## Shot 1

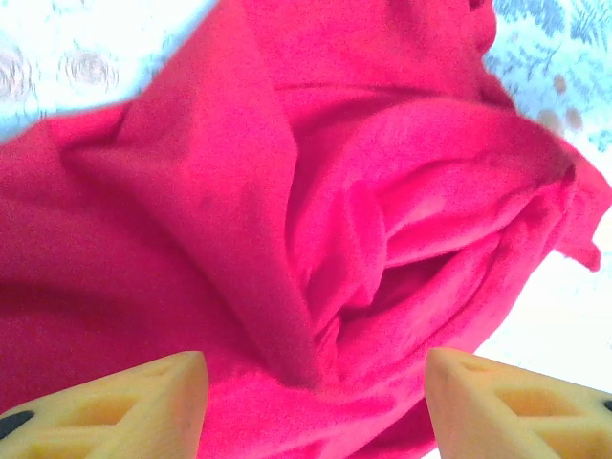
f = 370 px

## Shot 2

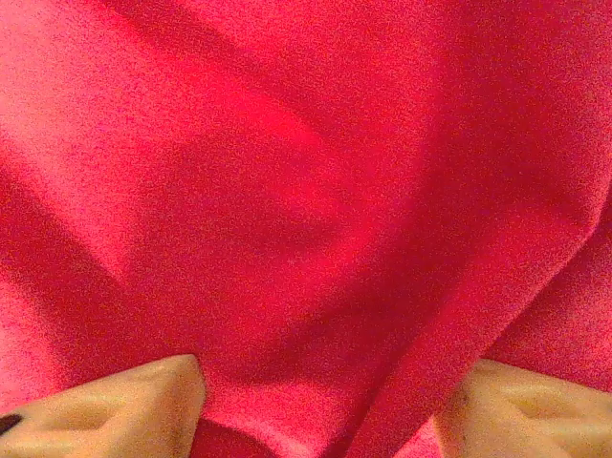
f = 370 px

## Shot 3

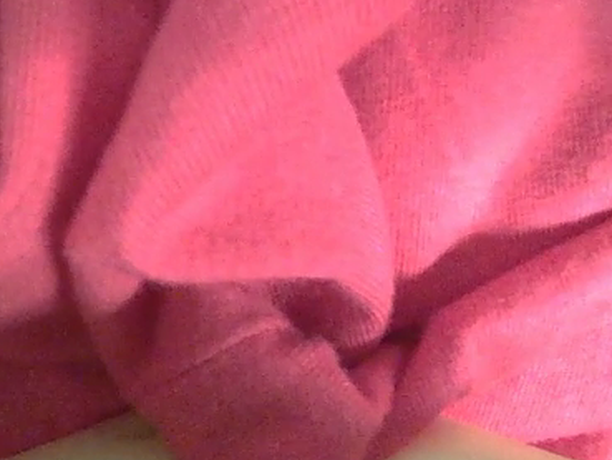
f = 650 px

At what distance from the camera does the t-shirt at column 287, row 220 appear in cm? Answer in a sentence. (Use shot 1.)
Its depth is about 15.2cm.

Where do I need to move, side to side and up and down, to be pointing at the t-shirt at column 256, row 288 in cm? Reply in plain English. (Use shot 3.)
0.2cm left and 3.3cm up to line up with the t-shirt at column 256, row 288.

